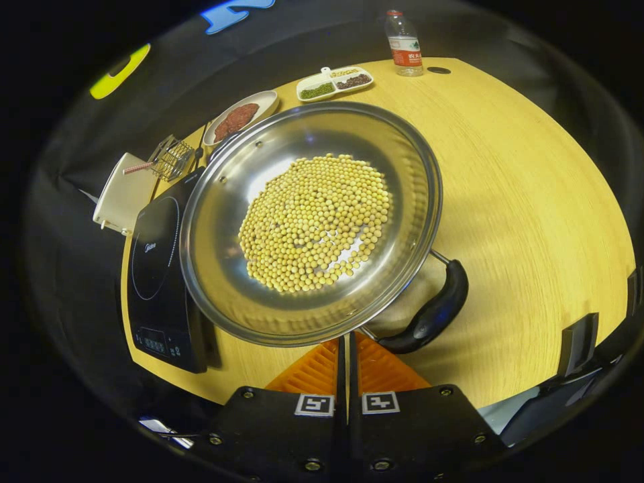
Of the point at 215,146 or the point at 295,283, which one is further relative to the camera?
the point at 215,146

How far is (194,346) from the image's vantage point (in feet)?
0.661

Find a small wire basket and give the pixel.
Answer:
(172, 159)

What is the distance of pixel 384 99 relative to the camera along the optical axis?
11.52 inches

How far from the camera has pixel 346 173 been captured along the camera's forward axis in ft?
0.672

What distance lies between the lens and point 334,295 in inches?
6.69

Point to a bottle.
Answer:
[404, 43]

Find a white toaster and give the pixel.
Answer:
(123, 191)

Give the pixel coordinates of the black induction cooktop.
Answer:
[157,268]

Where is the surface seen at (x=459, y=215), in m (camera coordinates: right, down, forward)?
(0.141, -0.032, 0.190)

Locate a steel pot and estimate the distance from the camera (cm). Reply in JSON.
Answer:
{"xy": [314, 221], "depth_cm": 20.3}

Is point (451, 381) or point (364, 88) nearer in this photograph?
point (451, 381)

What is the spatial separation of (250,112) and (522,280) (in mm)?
602

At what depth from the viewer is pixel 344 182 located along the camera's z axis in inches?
7.98

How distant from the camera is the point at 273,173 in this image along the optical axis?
0.786ft

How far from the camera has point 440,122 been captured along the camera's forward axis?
237 millimetres

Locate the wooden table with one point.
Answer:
(529, 201)

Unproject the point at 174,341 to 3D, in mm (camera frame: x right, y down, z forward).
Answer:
(-202, 147, 208)

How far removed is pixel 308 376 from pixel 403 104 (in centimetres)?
41.0

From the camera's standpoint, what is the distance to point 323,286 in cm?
17.9

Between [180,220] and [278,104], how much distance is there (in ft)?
1.209

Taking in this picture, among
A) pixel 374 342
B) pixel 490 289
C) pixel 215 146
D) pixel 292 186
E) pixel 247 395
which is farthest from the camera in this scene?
pixel 215 146

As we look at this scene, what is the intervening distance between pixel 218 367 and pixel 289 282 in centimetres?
19.7
